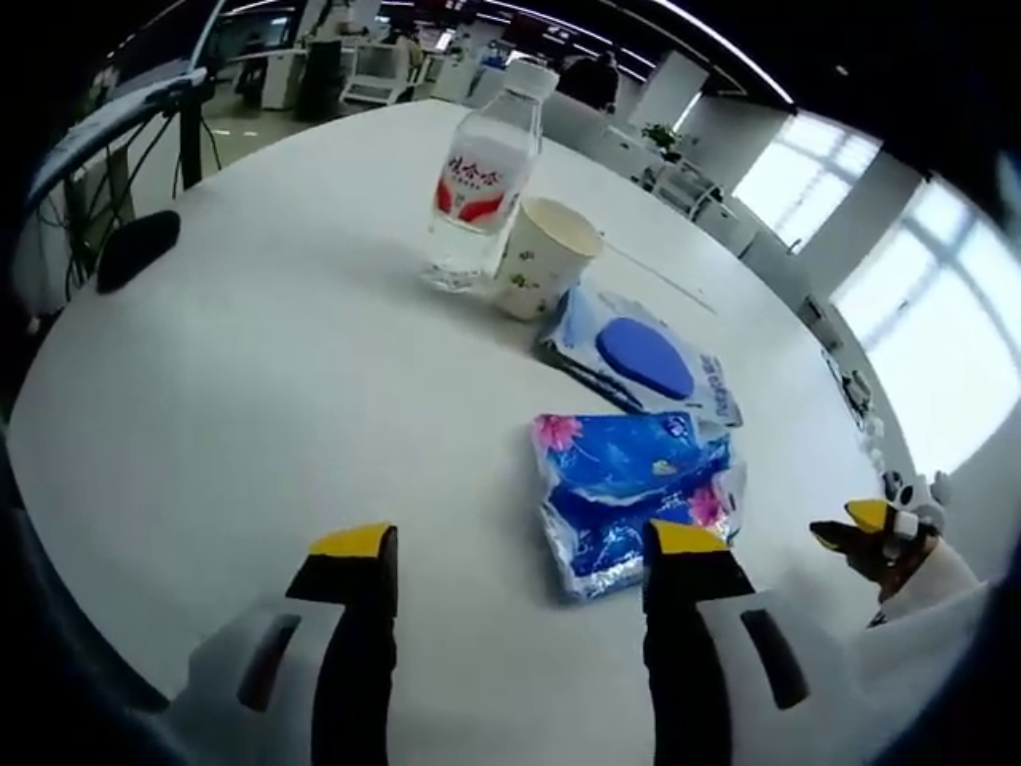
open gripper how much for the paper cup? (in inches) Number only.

2.2

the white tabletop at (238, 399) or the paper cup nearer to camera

white tabletop

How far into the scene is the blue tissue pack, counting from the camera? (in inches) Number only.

6.5

